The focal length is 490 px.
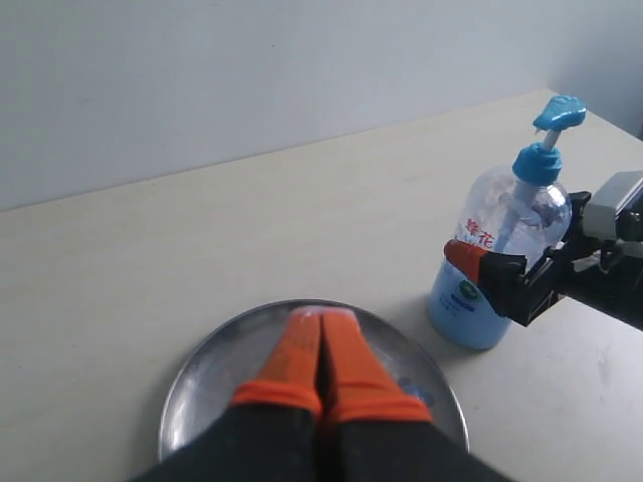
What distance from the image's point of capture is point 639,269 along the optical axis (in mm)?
317

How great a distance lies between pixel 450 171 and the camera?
2.466ft

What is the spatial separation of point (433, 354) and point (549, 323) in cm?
14.5

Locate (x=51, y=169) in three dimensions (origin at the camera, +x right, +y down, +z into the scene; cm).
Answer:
(-32.0, -5.9, 59.7)

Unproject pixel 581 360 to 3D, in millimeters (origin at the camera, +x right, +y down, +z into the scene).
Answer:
(267, 146, 511)

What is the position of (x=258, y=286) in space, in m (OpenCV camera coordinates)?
(-0.067, 0.075, 0.544)

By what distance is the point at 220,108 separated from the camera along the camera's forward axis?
2.163 ft

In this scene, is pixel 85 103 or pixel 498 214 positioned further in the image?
pixel 85 103

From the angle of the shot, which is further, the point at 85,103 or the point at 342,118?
the point at 342,118

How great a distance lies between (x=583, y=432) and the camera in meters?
0.452

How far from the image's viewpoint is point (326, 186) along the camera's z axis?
0.694 metres

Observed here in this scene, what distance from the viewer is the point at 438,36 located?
77.3 centimetres

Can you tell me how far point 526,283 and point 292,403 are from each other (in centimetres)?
31.2

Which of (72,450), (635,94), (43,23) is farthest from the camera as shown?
(635,94)

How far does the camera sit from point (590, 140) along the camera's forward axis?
86.7 cm

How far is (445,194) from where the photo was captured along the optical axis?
2.317 ft

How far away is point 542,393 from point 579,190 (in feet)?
1.252

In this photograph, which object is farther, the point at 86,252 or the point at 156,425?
the point at 86,252

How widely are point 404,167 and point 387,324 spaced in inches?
12.44

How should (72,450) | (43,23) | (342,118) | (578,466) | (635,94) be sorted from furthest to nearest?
1. (635,94)
2. (342,118)
3. (43,23)
4. (578,466)
5. (72,450)

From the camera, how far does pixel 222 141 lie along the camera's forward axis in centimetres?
69.4

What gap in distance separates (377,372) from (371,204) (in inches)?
23.13

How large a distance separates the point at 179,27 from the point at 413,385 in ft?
1.507
